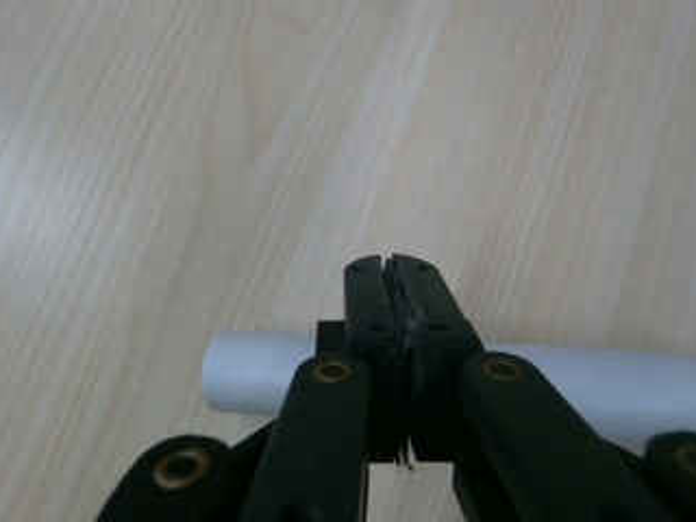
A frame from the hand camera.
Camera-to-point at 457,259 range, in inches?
6.0 in
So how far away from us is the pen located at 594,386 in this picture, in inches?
4.2 in
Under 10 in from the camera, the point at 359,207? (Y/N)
Y
